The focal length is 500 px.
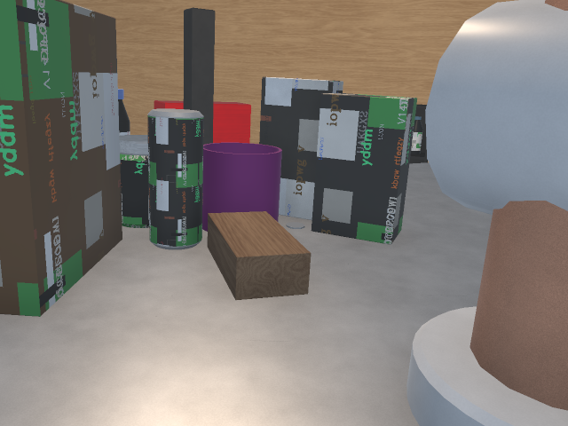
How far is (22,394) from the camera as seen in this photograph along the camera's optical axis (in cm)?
26.5

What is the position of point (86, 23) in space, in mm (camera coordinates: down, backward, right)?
(-150, -395, -157)

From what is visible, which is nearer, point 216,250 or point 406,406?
point 406,406

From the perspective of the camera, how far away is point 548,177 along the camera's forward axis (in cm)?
20.4

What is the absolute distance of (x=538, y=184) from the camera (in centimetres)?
21.0

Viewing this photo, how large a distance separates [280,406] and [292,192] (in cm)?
38.1

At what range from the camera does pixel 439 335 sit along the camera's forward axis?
284mm

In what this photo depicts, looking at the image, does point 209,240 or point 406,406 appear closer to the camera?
point 406,406

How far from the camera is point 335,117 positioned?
54.0 centimetres

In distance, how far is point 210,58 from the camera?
1.998 meters

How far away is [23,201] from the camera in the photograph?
32.6 centimetres

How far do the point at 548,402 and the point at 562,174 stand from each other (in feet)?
0.340

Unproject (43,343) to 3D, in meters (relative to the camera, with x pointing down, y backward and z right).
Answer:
(0.083, -0.315, -0.153)

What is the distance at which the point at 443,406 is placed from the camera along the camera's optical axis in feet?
0.772

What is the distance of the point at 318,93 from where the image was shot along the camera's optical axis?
0.586 meters

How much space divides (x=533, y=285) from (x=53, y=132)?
1.029 feet

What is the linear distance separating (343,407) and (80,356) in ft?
0.526

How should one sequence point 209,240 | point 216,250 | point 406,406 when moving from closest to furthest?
1. point 406,406
2. point 216,250
3. point 209,240

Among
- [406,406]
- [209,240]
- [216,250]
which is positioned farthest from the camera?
[209,240]

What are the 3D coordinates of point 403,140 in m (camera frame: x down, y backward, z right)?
(-0.074, -0.518, 0.122)

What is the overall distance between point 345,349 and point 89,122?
0.273m

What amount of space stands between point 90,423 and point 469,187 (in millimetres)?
220
